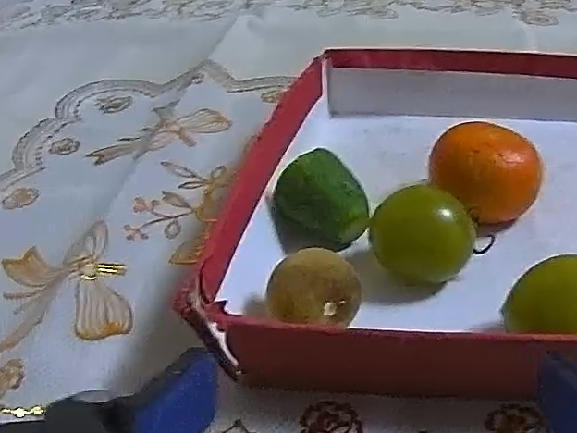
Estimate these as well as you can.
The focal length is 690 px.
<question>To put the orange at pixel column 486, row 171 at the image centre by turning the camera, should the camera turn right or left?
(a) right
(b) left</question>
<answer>a</answer>
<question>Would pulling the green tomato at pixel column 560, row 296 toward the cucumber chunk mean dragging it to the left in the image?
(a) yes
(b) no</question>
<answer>a</answer>
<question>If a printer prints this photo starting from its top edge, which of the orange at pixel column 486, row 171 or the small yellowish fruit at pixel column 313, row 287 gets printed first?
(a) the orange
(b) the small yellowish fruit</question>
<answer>a</answer>
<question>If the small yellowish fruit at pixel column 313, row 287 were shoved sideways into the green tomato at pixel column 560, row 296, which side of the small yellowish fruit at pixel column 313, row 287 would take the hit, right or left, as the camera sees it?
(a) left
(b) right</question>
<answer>b</answer>
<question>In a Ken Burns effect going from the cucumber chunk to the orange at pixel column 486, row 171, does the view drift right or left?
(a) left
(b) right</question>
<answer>b</answer>
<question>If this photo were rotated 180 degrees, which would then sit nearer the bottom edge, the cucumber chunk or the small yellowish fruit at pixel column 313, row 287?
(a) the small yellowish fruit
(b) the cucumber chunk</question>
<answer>b</answer>
